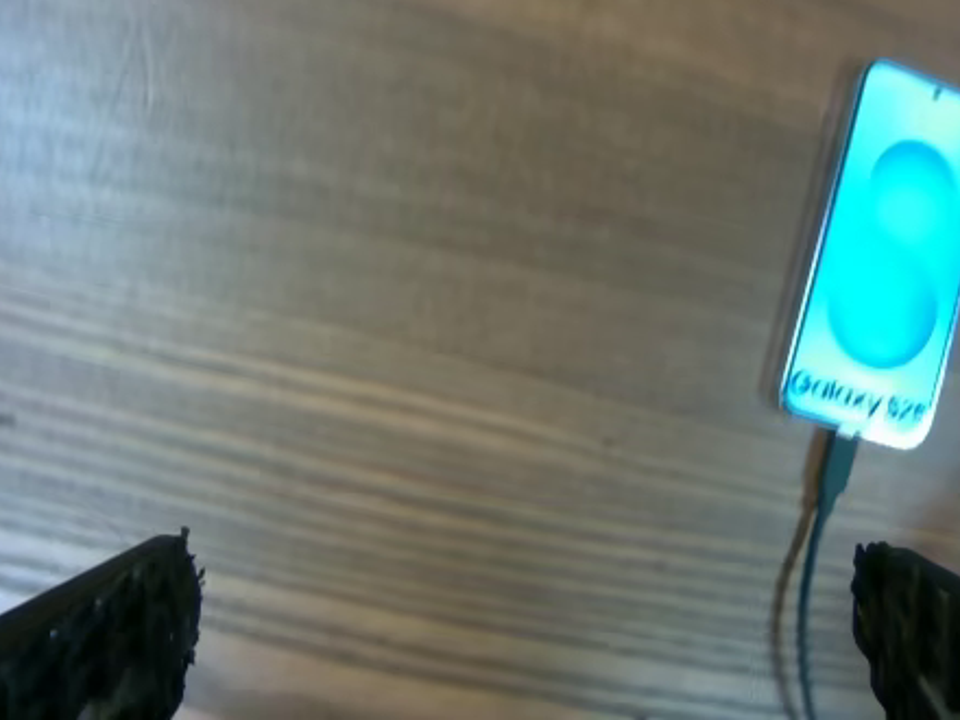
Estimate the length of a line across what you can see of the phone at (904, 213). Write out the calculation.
Physical size: about 15.0 cm
Edges: (848, 435), (939, 80)
Size in pixels = sqrt((939 - 848)^2 + (435 - 80)^2) = 366 px
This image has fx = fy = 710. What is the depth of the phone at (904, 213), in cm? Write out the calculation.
Depth = focal length * physical size / size in pixels = 710 * 15.0 / 366 = 29.1 cm
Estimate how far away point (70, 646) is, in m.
0.070
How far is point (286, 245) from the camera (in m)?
0.239
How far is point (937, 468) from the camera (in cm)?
30.2
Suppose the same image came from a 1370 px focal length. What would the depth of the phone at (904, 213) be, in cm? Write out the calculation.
Depth = focal length * physical size / size in pixels = 1370 * 15.0 / 366 = 56.1 cm
